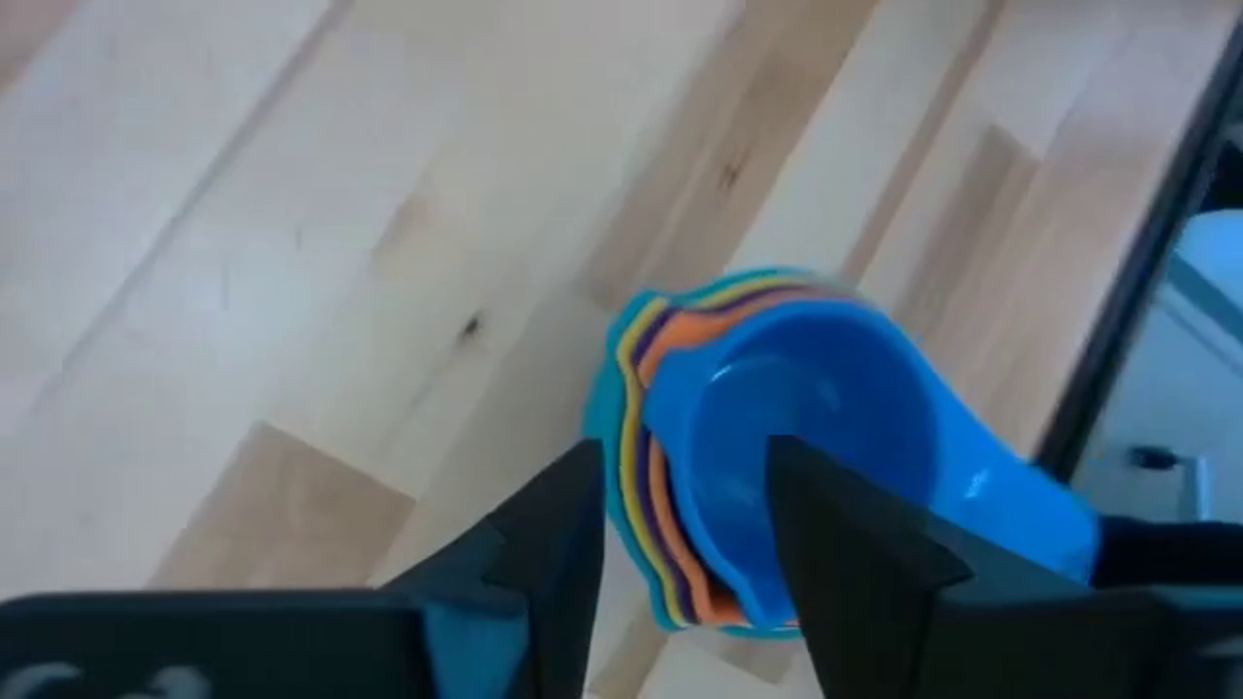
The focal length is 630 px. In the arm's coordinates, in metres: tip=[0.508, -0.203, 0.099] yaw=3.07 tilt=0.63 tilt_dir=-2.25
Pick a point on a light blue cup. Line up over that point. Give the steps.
Light blue cup: at (818, 375)
Where the gripper would land: (643, 464)
Gap right in the image ≈ 0.050 m
Gap up in the image ≈ 0.021 m
Image right, in the arm's axes = (cos(yaw), sin(yaw)) = (cos(3.07), sin(3.07)) = (-0.997, 0.072)
Image up, in the arm's axes = (-sin(yaw), cos(yaw)) = (-0.072, -0.997)
Move = gap right × image right + gap up × image up = 0.050 × (-0.997, 0.072) + 0.021 × (-0.072, -0.997) = (-0.051, -0.017) m
Target = tip + move = (0.508, -0.203) + (-0.051, -0.017) = (0.457, -0.220) m
Distance to move = √((-0.051)² + (-0.017)²) = 0.054 m
Lined up before the move (within 0.02 m)? 0.054 ≥ 0.02, so no
